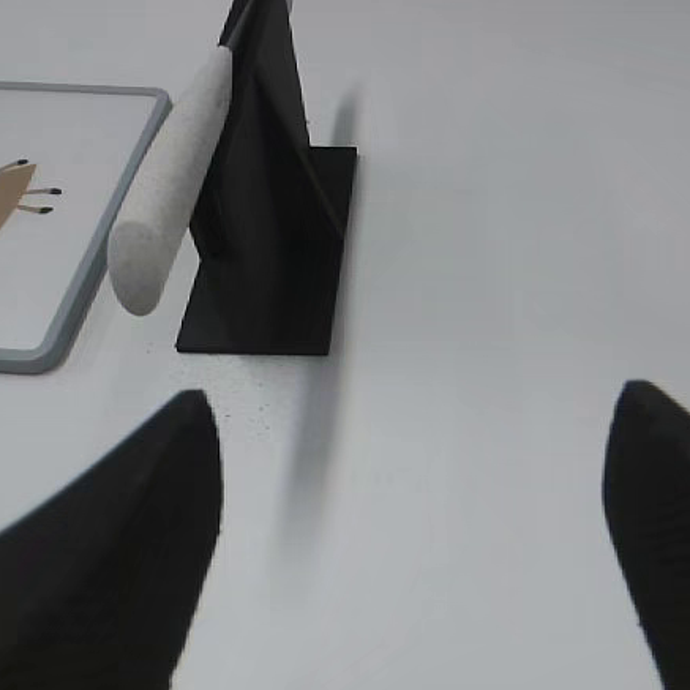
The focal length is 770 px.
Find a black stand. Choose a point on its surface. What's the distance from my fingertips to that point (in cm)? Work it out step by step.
Where the fingertips would meet: pixel (417, 449), depth: about 12.1 cm
Black stand: pixel (269, 221), depth: about 39.1 cm
Forward = object depth - fingertip depth = 39.1 - 12.1 = 27.0 cm
Right of the fingertips: about -7.7 cm
Down from the fingertips: about -5.8 cm
Total distance = sqrt(forward^2 + right^2 + down^2) = sqrt(27.0^2 + (-7.7)^2 + (-5.8)^2) = 28.7 cm
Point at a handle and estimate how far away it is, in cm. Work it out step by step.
Pixel: (157, 212)
Opposite edges: (140, 165), (199, 188)
Apparent size = sqrt((199 - 140)^2 + (188 - 165)^2) = 63 px
Actual size: about 2.1 cm
Depth = focal length * actual size / apparent size = 770 * 2.1 / 63 = 25.7 cm
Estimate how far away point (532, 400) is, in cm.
38.5
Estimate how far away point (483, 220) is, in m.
0.463
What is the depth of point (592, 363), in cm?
39.9
